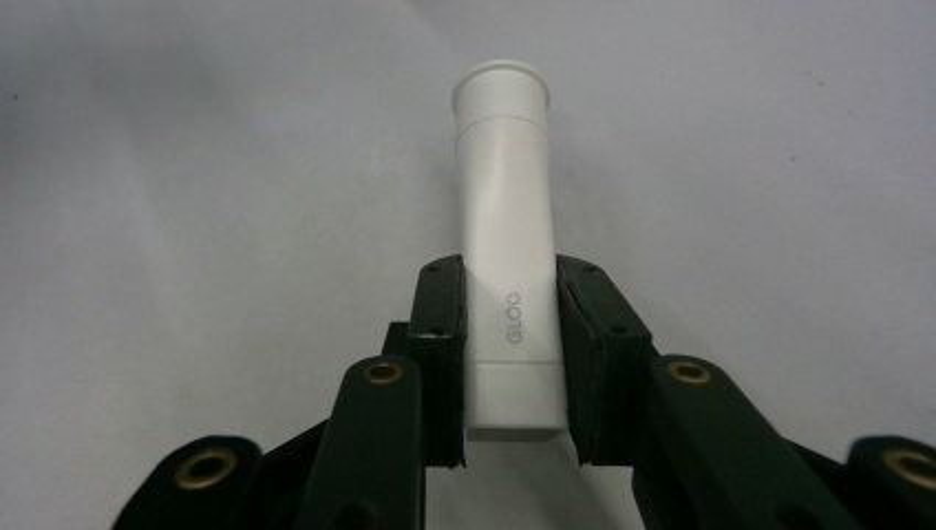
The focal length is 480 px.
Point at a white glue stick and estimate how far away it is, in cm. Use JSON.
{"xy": [506, 237], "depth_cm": 8.4}
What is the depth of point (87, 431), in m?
0.12
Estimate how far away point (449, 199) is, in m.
0.15
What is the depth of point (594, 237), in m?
0.14
